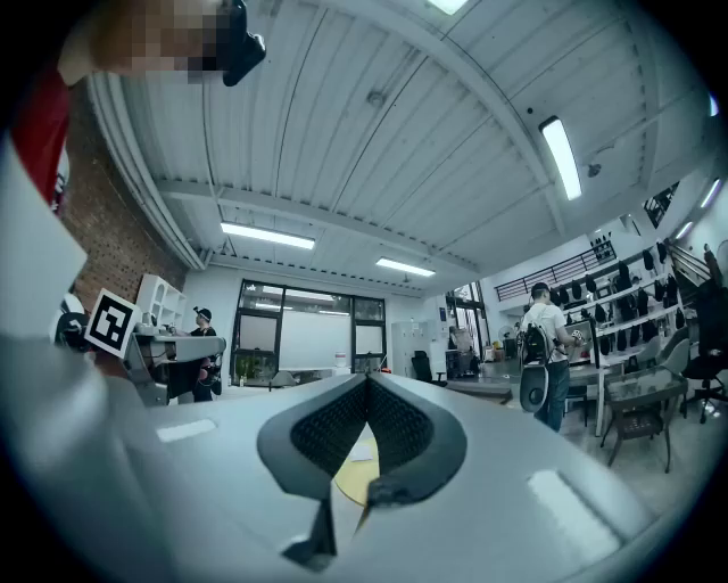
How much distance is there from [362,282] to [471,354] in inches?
150.83

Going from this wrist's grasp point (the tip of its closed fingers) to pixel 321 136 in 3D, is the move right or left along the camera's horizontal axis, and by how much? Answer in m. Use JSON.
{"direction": "left", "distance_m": 0.374}

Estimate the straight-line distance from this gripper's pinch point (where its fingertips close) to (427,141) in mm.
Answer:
1751

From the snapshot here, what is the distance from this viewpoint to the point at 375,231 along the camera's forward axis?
2.22 m

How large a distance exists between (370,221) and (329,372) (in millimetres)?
3095

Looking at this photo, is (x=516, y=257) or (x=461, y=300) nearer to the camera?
(x=516, y=257)

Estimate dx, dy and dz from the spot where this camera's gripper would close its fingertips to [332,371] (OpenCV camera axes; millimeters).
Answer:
(-674, 1601, 3037)

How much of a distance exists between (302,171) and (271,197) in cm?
51.6

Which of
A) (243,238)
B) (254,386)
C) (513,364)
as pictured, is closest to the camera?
(243,238)

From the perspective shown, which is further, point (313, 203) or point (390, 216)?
point (390, 216)

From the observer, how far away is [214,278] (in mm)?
2678

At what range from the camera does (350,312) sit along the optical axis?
4.03m

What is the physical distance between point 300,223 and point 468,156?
2.10 metres

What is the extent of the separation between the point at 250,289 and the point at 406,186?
3426 millimetres

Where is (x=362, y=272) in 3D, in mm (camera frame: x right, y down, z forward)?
(-107, -336, 3702)

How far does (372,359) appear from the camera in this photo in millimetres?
3935

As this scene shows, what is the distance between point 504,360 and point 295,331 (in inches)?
270.11

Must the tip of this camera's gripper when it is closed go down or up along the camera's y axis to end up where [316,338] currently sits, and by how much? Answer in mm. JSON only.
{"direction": "down", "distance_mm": 1040}

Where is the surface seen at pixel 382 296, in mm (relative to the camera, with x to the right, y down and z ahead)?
(408, 223, 4439)

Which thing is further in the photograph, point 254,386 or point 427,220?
point 254,386

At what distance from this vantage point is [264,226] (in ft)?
7.05

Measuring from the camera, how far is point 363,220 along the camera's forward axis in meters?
2.15

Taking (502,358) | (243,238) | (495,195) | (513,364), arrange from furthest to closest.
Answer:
(502,358), (513,364), (243,238), (495,195)

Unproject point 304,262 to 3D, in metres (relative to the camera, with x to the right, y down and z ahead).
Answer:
(-1.237, -0.505, 3.226)

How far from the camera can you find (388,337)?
4125 millimetres

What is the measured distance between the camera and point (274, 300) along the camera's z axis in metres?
3.34

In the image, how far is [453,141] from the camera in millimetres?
1117
